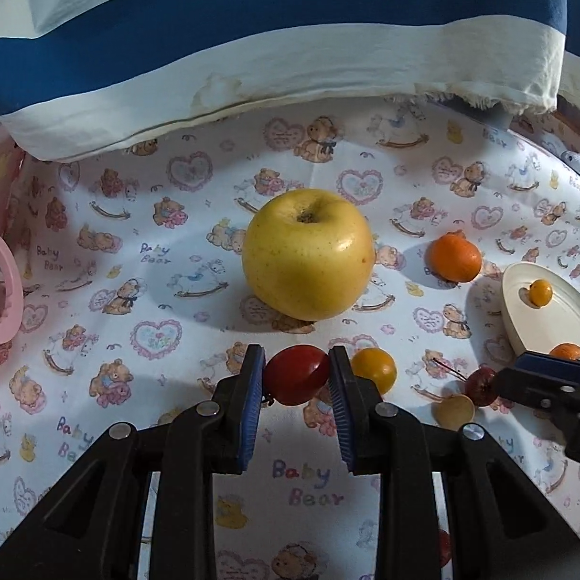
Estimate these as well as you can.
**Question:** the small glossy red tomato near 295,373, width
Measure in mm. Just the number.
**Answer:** 27

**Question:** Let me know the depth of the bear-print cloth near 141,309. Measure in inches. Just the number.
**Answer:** 7.5

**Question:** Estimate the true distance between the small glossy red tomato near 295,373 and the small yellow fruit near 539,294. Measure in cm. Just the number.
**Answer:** 27.8

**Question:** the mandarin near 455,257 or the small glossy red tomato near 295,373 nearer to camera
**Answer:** small glossy red tomato

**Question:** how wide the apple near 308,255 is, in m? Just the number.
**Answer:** 0.079

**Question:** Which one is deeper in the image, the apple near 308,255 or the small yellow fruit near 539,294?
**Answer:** small yellow fruit

